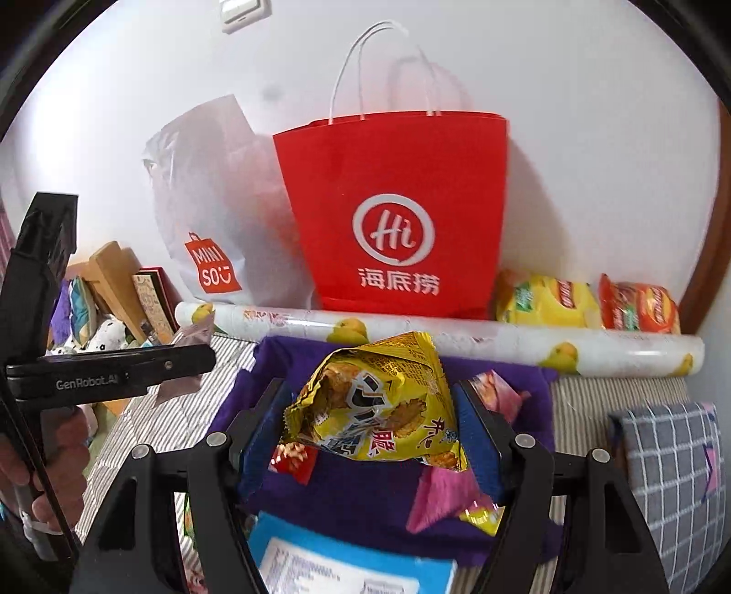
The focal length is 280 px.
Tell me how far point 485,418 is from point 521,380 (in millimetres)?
226

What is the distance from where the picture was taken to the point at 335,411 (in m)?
0.09

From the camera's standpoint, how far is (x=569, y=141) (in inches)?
9.68

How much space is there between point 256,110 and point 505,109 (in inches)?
13.65

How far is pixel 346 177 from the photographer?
0.815ft

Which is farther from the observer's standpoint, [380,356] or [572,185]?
[572,185]

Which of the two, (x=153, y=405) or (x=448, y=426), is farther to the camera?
(x=153, y=405)

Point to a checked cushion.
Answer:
(671, 479)

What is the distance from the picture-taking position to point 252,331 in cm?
36.0

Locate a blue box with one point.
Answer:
(347, 562)

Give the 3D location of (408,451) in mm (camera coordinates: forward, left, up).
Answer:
(98, -14, -54)

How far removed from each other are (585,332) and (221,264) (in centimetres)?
46.7

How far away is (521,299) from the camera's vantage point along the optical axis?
1.079 feet

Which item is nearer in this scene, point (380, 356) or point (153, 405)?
point (380, 356)

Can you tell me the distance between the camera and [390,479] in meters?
0.23

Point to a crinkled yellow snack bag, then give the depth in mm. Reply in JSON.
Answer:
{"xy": [378, 411], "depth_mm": 93}

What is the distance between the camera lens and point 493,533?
16.5cm

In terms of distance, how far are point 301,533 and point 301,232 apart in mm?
299

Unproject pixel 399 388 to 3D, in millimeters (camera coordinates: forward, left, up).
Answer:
(95, -10, -27)

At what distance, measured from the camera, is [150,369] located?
105mm
